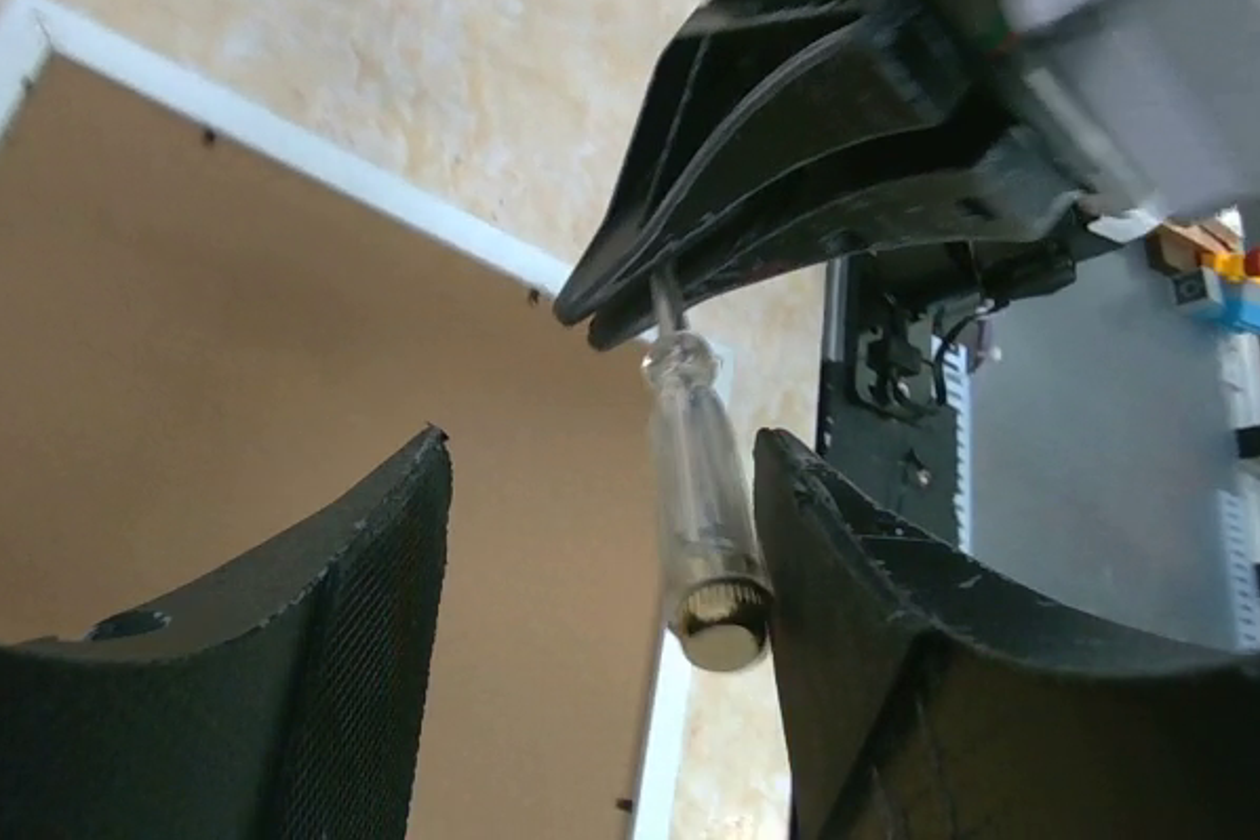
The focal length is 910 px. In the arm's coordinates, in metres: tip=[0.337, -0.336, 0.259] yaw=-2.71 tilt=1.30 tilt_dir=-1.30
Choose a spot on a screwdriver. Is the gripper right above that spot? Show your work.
Screwdriver: at (717, 586)
Spot straight below the gripper: (294, 590)
Gap right in the image ≈ 0.007 m
Gap up in the image ≈ -0.023 m
Image right, in the arm's axes = (cos(yaw), sin(yaw)) = (cos(-2.71), sin(-2.71)) = (-0.908, -0.418)
Image up, in the arm's axes = (-sin(yaw), cos(yaw)) = (0.418, -0.908)
Move = gap right × image right + gap up × image up = 0.007 × (-0.908, -0.418) + (-0.023) × (0.418, -0.908) = (-0.016, 0.018) m
Target = tip + move = (0.337, -0.336) + (-0.016, 0.018) = (0.321, -0.318) m
Length of the move = √((-0.016)² + 0.018²) = 0.024 m
Lined up (within 0.02 m)? 0.024 ≥ 0.02, so no
